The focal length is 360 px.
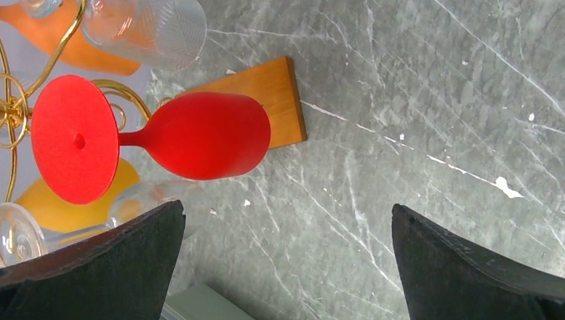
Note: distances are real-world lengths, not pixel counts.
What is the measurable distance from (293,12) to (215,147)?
0.30 metres

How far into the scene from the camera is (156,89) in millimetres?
650

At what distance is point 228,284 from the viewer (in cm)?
60.6

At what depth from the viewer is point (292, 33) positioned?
51.7cm

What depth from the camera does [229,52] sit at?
0.57 m

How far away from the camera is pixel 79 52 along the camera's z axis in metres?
0.35

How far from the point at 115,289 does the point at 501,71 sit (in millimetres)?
439

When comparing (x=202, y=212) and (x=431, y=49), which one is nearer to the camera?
(x=431, y=49)

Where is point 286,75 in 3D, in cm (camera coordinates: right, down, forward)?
(0.6, -11.6, 50.4)

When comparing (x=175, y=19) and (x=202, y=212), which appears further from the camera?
(x=202, y=212)

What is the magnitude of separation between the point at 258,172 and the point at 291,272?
0.16 metres

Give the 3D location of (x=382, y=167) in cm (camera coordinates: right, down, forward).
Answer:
(13.2, 0.9, 46.8)

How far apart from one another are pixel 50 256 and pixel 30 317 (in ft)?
0.09

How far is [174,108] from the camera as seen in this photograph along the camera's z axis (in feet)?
0.95

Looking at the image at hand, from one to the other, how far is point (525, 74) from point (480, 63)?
0.158ft

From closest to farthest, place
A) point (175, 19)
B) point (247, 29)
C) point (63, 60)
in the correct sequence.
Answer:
point (175, 19), point (63, 60), point (247, 29)

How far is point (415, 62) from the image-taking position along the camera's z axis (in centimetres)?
43.9

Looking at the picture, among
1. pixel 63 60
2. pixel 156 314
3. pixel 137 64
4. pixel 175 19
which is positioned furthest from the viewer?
pixel 137 64

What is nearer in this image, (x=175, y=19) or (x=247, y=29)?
(x=175, y=19)

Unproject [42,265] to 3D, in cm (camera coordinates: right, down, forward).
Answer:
(-5.5, 2.4, 8.4)

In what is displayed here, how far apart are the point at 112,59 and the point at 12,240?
0.662 ft

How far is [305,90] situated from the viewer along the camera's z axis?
51.3cm

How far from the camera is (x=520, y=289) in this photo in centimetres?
6.3
